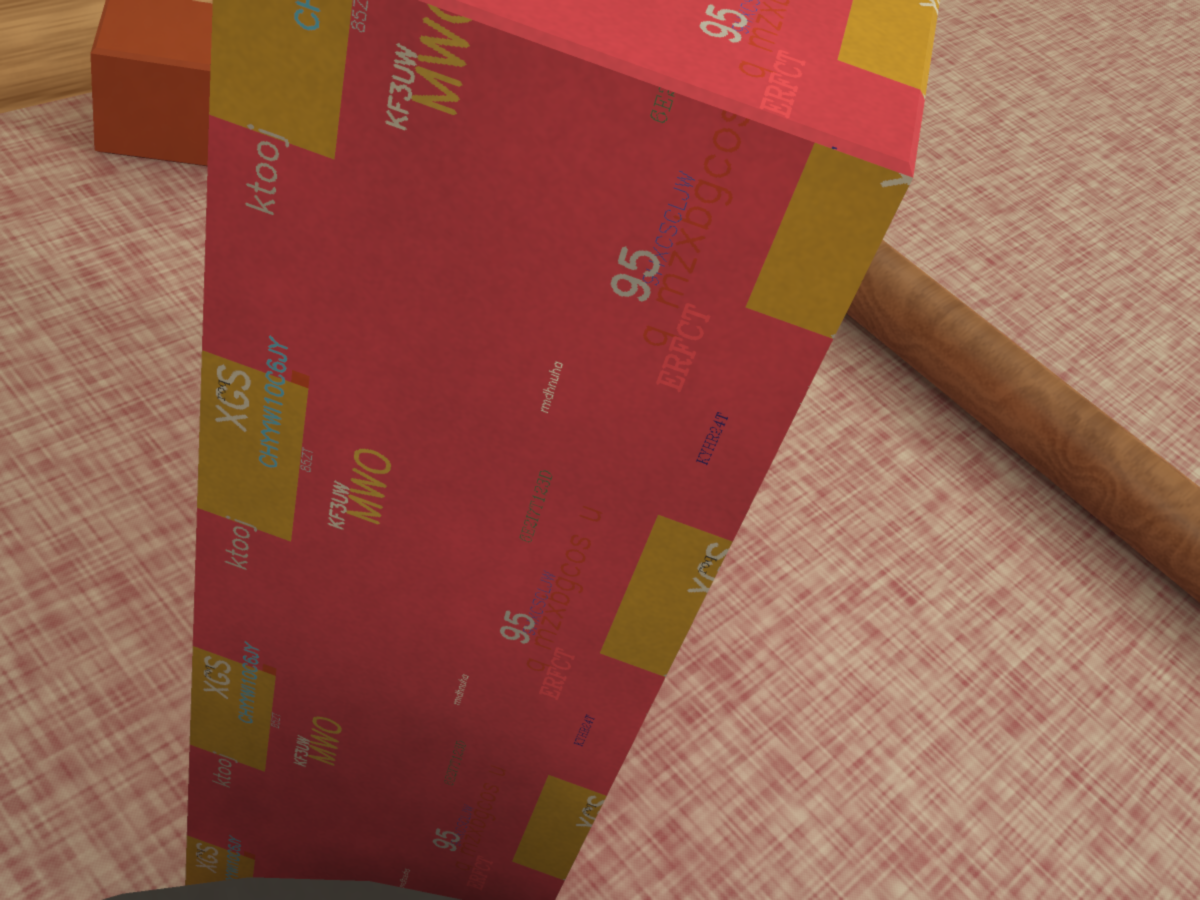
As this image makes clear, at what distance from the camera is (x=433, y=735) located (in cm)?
19.5

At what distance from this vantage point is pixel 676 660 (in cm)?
32.1

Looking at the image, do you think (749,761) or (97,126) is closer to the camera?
(749,761)

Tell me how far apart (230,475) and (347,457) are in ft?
0.059

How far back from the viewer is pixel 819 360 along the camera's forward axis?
0.131 metres

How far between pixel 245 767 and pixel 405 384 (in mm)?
96

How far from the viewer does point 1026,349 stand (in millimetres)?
441

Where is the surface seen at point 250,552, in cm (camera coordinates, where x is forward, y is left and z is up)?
(17.5, 4.6, -1.4)

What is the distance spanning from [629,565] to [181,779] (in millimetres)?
153

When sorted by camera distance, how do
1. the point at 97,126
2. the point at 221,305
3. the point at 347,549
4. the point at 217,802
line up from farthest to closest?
the point at 97,126
the point at 217,802
the point at 347,549
the point at 221,305

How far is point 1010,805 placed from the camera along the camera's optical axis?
0.316 m

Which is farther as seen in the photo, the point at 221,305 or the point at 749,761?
the point at 749,761

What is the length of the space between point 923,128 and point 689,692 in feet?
0.980

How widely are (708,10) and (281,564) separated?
9.2 centimetres

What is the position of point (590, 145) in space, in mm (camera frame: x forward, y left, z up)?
(121, 1, 28)

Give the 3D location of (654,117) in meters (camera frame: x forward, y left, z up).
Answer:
(0.117, -0.005, 0.029)

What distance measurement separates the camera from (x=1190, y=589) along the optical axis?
37.0 cm

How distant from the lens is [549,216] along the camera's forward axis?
0.418 feet

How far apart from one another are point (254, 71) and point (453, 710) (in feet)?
0.320

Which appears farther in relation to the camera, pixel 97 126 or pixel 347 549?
pixel 97 126

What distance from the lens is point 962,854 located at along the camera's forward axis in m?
0.304

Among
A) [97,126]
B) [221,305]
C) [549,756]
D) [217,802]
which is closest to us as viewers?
[221,305]

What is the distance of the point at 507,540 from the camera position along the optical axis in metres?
0.161
